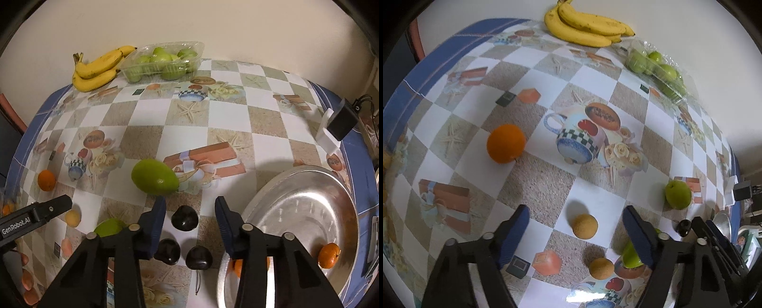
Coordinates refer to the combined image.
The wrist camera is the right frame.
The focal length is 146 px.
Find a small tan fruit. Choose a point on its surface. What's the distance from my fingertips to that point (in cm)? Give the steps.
Where the fingertips would meet: at (574, 204), depth ≈ 13.1 cm
Small tan fruit: at (585, 226), depth ≈ 12.5 cm
Forward = object depth - fingertip depth = 12.5 - 13.1 = -0.6 cm
Right of the fingertips ≈ 0.9 cm
Down from the fingertips ≈ 2.0 cm
Distance = sqrt(forward^2 + right^2 + down^2) = sqrt((-0.6)^2 + 0.9^2 + 2.0^2) = 2.3 cm
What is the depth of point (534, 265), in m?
0.121
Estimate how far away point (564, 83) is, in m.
0.188
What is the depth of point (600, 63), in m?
0.223
